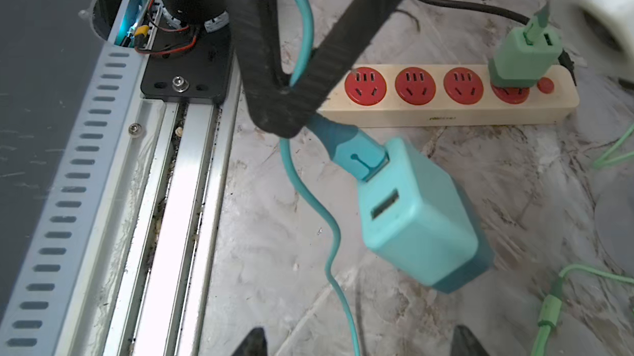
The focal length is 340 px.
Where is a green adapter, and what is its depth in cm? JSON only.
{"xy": [531, 49], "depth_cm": 27.0}
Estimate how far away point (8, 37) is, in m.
0.31
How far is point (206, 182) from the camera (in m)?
0.28
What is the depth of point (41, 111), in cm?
28.7
